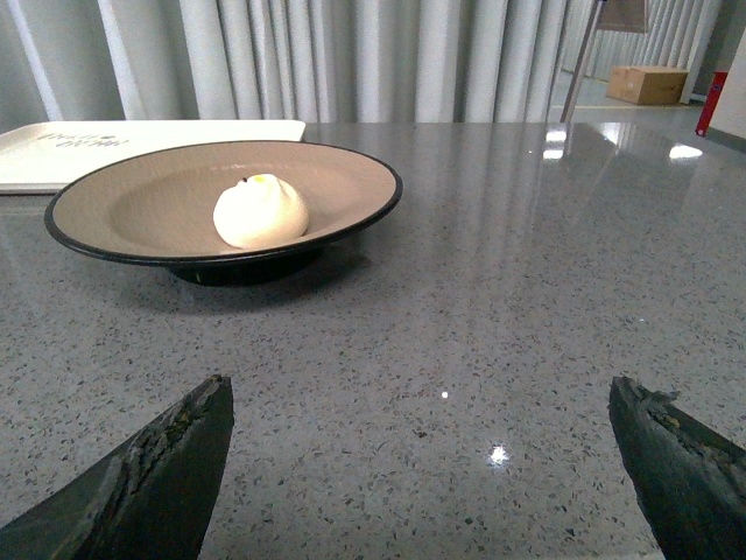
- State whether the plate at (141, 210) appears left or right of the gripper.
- left
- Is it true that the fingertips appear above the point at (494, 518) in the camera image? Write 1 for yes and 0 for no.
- 1
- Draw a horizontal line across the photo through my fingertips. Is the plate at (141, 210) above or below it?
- above
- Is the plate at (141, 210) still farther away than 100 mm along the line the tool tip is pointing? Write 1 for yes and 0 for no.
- 1
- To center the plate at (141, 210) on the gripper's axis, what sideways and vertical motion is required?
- 176 mm to the left and 50 mm down
